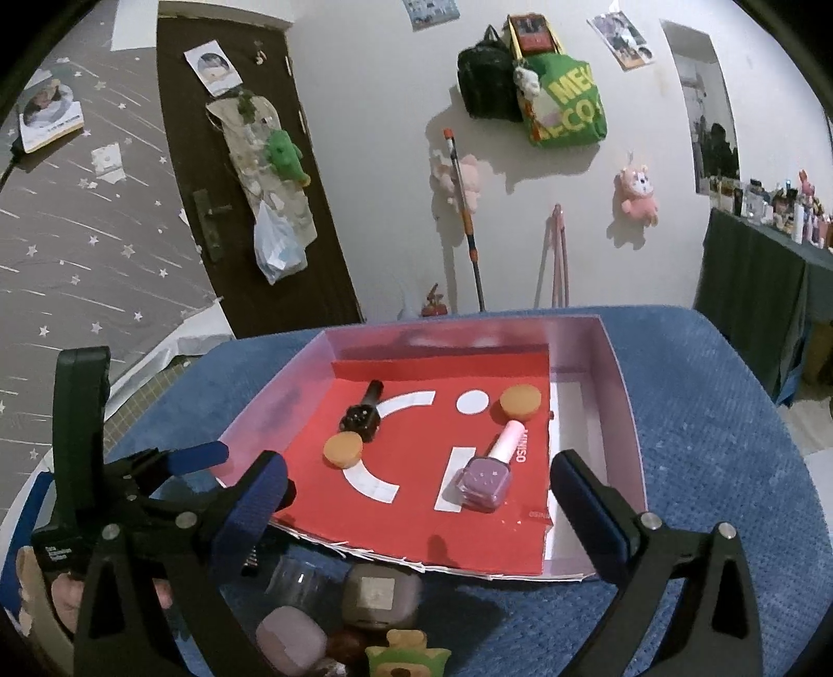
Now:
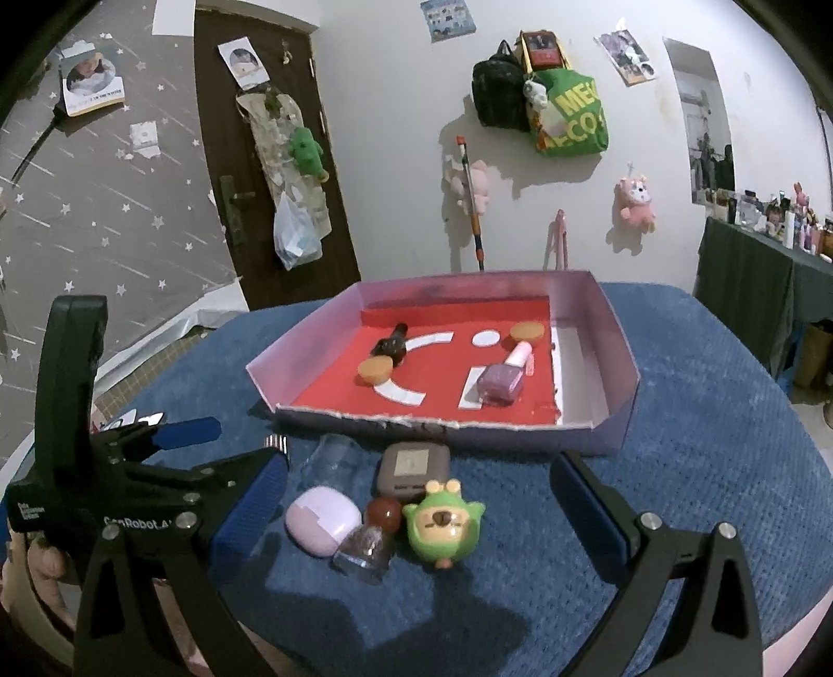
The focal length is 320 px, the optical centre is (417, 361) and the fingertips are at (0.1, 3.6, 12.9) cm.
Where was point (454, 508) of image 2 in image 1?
[413, 665]
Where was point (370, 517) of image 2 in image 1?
[333, 651]
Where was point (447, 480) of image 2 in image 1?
[411, 628]
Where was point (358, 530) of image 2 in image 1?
[322, 662]
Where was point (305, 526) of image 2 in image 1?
[272, 649]
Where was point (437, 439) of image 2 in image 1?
[404, 565]
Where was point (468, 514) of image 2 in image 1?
[428, 669]
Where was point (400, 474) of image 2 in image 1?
[364, 606]
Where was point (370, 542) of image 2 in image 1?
out of view
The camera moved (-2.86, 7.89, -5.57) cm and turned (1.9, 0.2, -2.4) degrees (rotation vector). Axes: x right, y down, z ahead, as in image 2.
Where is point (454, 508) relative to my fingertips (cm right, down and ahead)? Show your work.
In image 1: (413, 665)
Lens distortion: too large to triangulate
Estimated depth ≈ 15.7 cm
Right of the camera ≈ 2.0 cm
Down from the camera ≈ 7.9 cm
From the fingertips = (right, down, depth) − fingertips = (2.0, 7.9, 15.7) − (0.1, 3.6, 12.9) = (1.9, 4.3, 2.8) cm
Between the fingers? no
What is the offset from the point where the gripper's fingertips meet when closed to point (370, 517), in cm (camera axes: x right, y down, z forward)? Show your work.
In image 1: (333, 651)
Lens distortion: too large to triangulate
Estimated depth ≈ 17.5 cm
Right of the camera ≈ -2.8 cm
Down from the camera ≈ 9.4 cm
From the fingertips = (right, down, depth) − fingertips = (-2.8, 9.4, 17.5) − (0.1, 3.6, 12.9) = (-2.9, 5.8, 4.6) cm
Between the fingers? no
